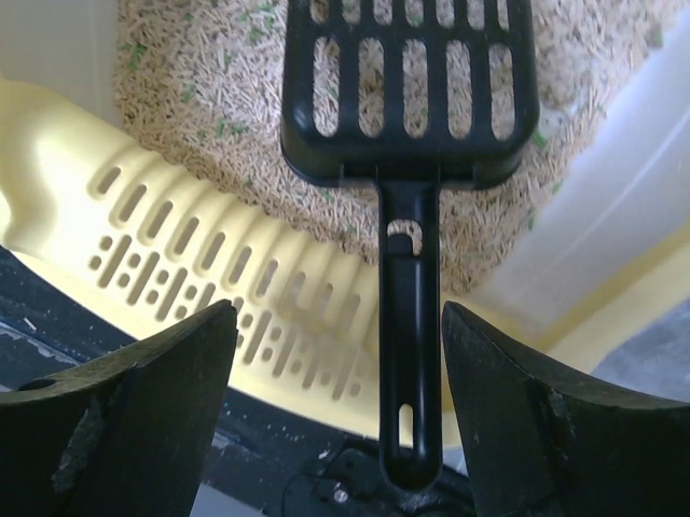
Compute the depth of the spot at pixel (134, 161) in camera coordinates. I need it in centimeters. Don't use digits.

Seventeen centimetres

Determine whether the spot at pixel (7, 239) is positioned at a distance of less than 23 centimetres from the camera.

Yes

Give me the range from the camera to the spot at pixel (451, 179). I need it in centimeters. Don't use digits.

Sixteen centimetres

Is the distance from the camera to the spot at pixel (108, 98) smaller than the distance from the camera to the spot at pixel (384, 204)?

No

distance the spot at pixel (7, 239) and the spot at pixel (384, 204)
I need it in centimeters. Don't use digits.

Fifteen centimetres

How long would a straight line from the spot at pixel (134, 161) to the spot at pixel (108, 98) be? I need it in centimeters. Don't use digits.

Eight centimetres

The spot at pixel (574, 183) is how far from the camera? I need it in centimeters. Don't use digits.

Twenty-two centimetres

